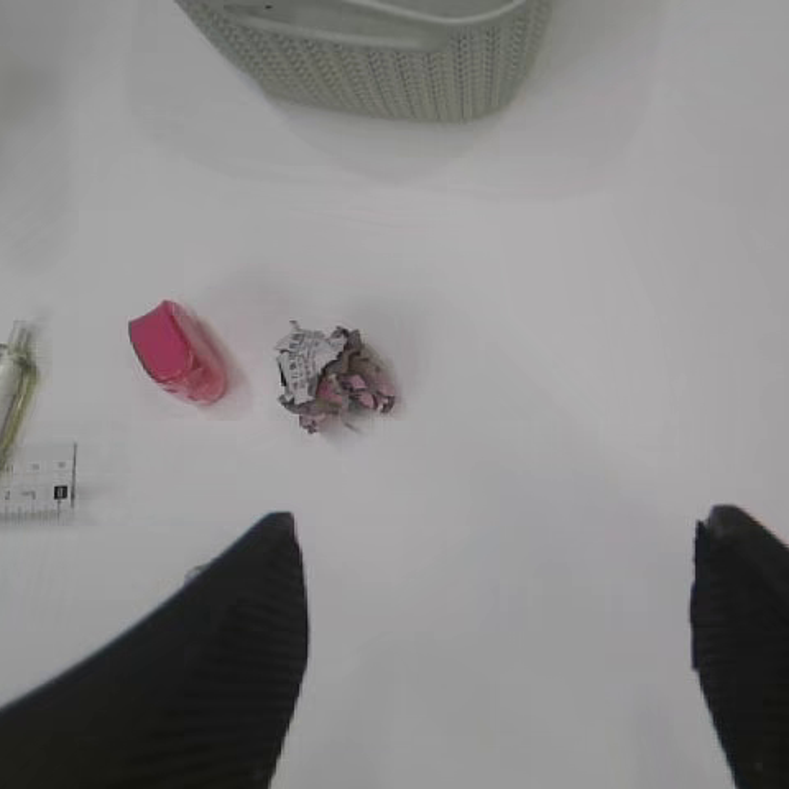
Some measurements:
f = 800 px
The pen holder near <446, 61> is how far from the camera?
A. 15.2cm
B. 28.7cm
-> B
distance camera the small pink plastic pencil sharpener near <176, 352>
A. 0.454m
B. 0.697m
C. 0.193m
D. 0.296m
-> D
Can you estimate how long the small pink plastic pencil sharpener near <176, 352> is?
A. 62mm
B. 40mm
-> B
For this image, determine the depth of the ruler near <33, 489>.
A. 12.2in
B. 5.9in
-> A
